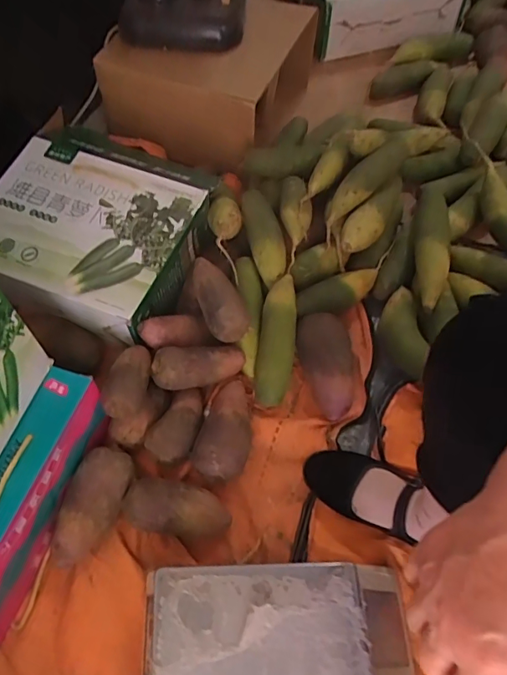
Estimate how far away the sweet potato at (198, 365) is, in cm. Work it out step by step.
Endpoints: (151, 368), (242, 367)
Real span: about 13.8 cm
Span in the image = sqrt((242 - 151)^2 + (368 - 367)^2) = 91 px
Focal length: about 480 px
Distance from the camera = focal length * real span / span in the image = 480 * 13.8 / 91 = 72.8 cm
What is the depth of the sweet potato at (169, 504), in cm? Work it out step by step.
Endpoints: (124, 496), (230, 524)
Real span: about 14.6 cm
Span in the image = sqrt((230 - 124)^2 + (524 - 496)^2) = 110 px
Distance from the camera = focal length * real span / span in the image = 480 * 14.6 / 110 = 63.7 cm
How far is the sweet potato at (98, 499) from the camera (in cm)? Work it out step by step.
Endpoints: (113, 448), (68, 565)
Real span: about 17.0 cm
Span in the image = sqrt((113 - 68)^2 + (565 - 448)^2) = 125 px
Distance from the camera = focal length * real span / span in the image = 480 * 17.0 / 125 = 65.3 cm
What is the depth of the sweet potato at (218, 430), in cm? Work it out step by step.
Endpoints: (242, 382), (206, 478)
Real span: about 15.0 cm
Span in the image = sqrt((242 - 206)^2 + (478 - 382)^2) = 103 px
Distance from the camera = focal length * real span / span in the image = 480 * 15.0 / 103 = 69.9 cm
